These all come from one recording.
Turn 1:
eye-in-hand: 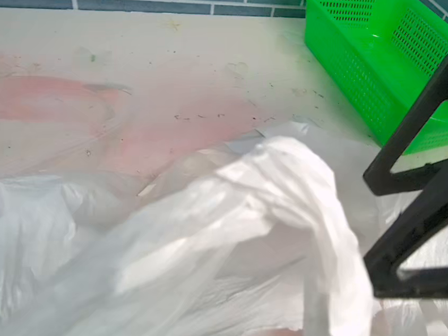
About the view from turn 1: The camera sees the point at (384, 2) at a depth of 677 mm.
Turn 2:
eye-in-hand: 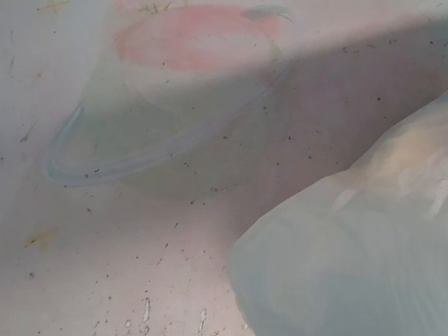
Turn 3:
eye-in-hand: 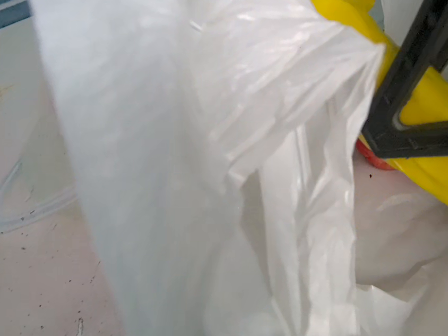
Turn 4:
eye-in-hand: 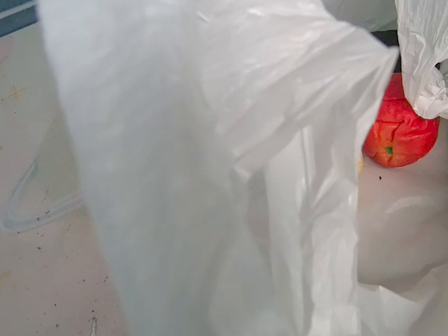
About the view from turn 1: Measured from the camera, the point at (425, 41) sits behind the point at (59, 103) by 150 mm.
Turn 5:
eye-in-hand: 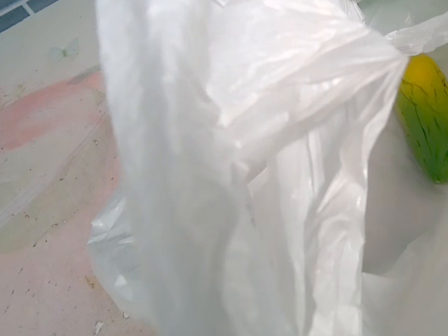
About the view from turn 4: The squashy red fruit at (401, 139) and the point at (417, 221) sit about 70 mm from each other.
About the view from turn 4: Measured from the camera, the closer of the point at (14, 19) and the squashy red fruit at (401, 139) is the squashy red fruit at (401, 139).
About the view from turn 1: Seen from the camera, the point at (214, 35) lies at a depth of 616 mm.
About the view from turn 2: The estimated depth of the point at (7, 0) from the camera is 426 mm.
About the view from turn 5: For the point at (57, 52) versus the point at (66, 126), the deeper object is the point at (57, 52).
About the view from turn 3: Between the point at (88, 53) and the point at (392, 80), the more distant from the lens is the point at (392, 80).
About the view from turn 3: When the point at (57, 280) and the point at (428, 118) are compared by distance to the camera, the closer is the point at (428, 118).
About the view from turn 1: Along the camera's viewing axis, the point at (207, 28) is 626 mm out.
